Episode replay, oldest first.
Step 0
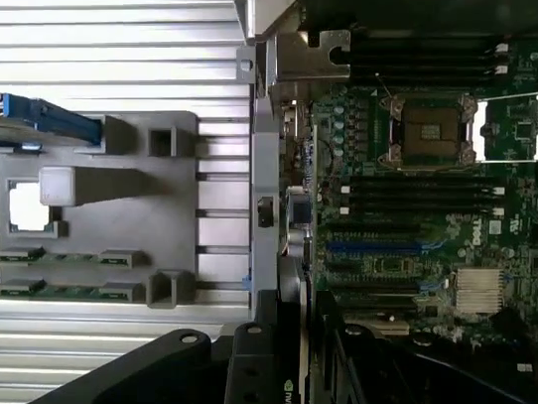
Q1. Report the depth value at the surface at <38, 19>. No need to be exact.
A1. approximately 42 cm

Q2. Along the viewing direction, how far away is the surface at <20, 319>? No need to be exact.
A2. approximately 44 cm

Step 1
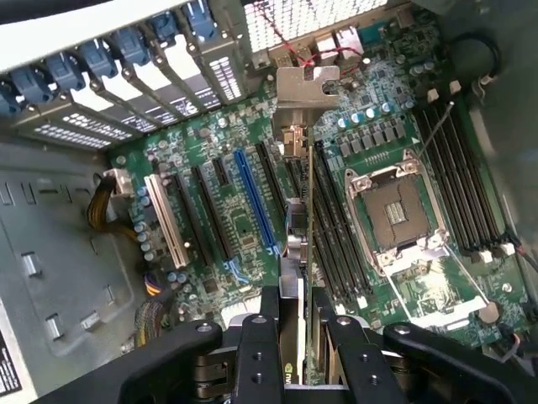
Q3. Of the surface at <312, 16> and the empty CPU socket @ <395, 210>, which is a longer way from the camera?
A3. the empty CPU socket @ <395, 210>

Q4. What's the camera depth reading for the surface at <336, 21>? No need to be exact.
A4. approximately 26 cm

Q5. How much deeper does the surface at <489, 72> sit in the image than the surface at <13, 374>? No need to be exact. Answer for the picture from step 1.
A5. approximately 9 cm

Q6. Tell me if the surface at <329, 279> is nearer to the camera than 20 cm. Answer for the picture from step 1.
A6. no

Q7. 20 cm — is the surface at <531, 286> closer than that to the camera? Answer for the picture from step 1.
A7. no

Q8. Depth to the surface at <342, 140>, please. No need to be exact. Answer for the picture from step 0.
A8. approximately 38 cm

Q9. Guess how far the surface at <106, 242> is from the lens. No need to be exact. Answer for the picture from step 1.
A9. approximately 27 cm

